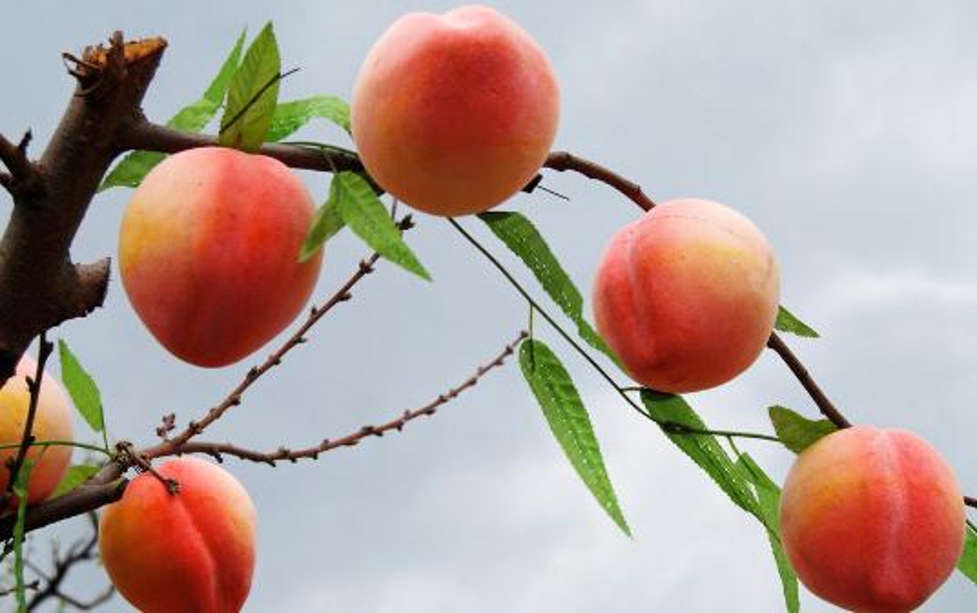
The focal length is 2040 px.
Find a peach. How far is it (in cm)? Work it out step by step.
Pixel: (217, 252)
Opposite edges: (203, 365), (230, 150)
Size in the image = sqrt((230 - 203)**2 + (365 - 150)**2) = 217 px
Actual size ~ 6.9 cm
Distance from the camera = focal length * actual size / size in the image = 2040 * 6.9 / 217 = 64.9 cm
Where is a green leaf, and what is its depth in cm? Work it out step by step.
Pixel: (569, 422)
Opposite edges: (529, 340), (627, 535)
Size in the image = sqrt((627 - 529)**2 + (535 - 340)**2) = 218 px
Actual size ~ 7.8 cm
Distance from the camera = focal length * actual size / size in the image = 2040 * 7.8 / 218 = 73.0 cm
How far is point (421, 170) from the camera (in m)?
0.625
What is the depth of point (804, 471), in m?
0.742
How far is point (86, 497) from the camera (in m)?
0.797
